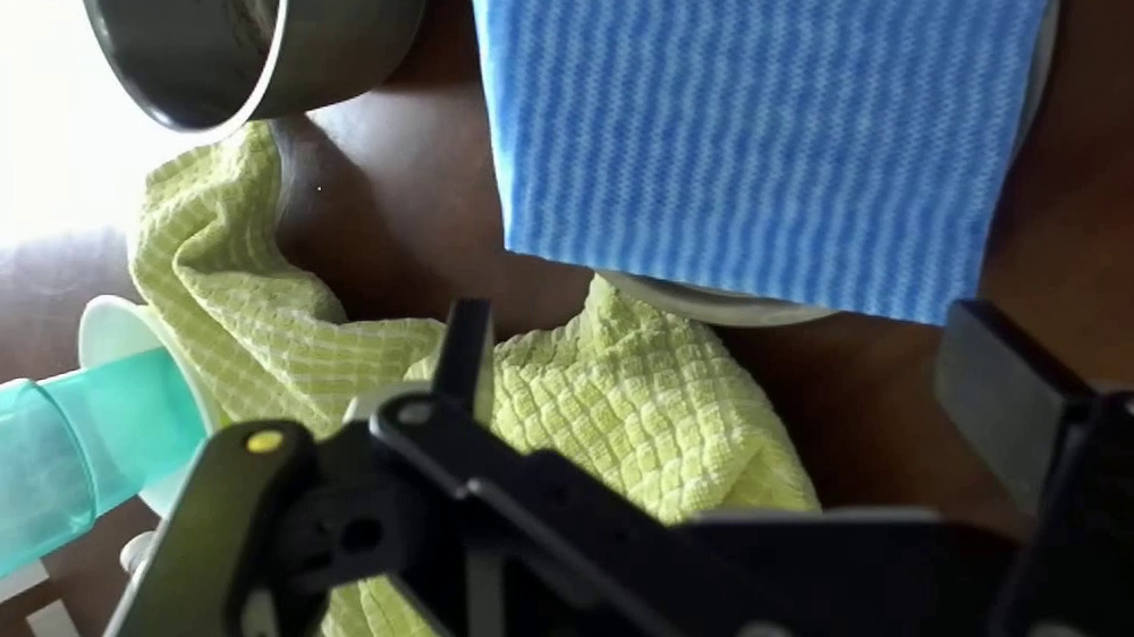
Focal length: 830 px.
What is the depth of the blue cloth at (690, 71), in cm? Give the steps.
Real size ≈ 13.6 cm
Edges: (482, 71), (1026, 71)
Apparent size = 1026 - 482 = 544 px
Depth = focal length * real size / apparent size = 830 * 13.6 / 544 = 20.8 cm
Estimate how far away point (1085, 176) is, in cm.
22.3
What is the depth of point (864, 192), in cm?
21.6
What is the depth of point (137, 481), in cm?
43.2
